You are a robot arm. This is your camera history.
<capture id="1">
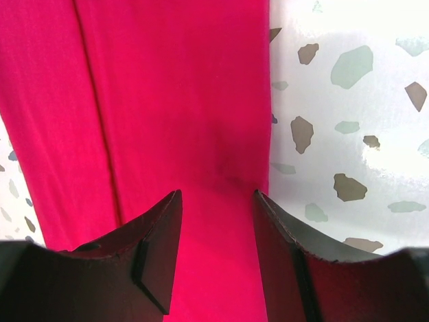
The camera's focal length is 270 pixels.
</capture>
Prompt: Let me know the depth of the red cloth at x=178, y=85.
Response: around 153 mm

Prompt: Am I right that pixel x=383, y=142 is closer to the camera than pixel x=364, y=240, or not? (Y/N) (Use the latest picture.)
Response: Y

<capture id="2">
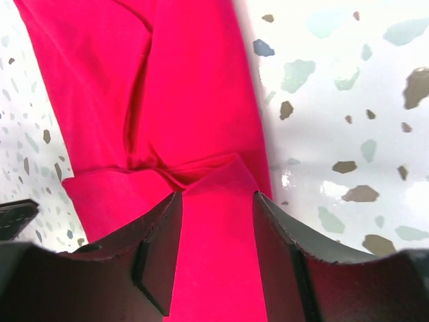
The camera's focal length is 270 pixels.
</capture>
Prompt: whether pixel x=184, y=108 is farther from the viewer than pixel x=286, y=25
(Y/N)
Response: Y

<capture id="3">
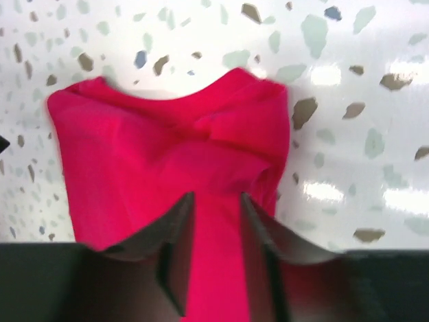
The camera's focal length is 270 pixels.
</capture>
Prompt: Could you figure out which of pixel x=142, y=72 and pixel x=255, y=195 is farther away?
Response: pixel x=142, y=72

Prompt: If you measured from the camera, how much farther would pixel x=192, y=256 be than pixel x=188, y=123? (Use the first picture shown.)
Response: around 48 mm

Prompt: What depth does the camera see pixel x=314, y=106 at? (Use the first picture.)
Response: around 142 mm

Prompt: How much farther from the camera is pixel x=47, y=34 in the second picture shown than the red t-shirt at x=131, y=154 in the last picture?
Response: 41 mm

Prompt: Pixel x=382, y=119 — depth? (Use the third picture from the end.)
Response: around 132 mm

